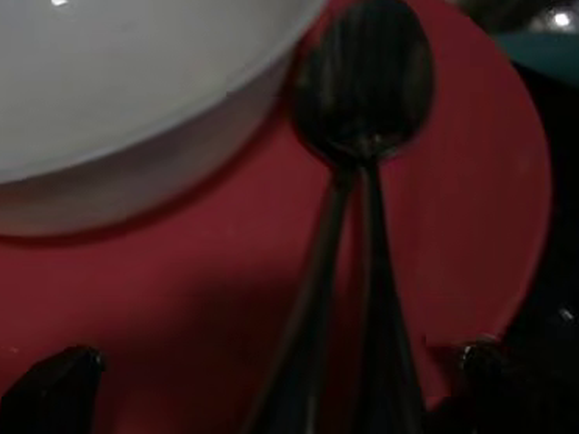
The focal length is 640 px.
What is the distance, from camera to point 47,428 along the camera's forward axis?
79 mm

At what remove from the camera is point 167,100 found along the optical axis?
20.1 centimetres

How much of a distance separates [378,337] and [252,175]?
6.9cm

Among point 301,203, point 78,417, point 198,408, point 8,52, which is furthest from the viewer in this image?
point 8,52

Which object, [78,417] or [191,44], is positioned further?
[191,44]

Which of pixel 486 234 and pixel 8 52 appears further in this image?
pixel 8 52

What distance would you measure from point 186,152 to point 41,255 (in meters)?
0.06

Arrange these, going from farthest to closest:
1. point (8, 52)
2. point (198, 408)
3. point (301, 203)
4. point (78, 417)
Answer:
point (8, 52) > point (301, 203) > point (198, 408) > point (78, 417)

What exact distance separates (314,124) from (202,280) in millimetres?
57

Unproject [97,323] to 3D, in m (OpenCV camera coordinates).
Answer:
(-0.048, 0.027, 0.155)

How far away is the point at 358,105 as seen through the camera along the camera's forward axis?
7.28 inches

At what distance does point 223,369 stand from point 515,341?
70 mm

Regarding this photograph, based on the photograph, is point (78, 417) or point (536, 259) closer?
point (78, 417)

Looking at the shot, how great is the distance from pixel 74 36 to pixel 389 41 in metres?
0.10

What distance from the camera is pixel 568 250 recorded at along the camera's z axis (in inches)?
6.78

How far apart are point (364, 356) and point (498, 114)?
3.35 inches

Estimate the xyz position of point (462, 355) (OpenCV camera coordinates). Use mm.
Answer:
(37, 29, 136)

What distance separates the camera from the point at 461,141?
0.18 metres

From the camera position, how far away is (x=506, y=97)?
0.597 feet

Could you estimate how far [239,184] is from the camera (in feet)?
0.59

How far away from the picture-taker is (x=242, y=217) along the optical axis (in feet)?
0.57

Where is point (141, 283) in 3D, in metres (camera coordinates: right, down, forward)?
(-0.039, 0.017, 0.163)

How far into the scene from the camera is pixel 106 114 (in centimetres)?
20.5
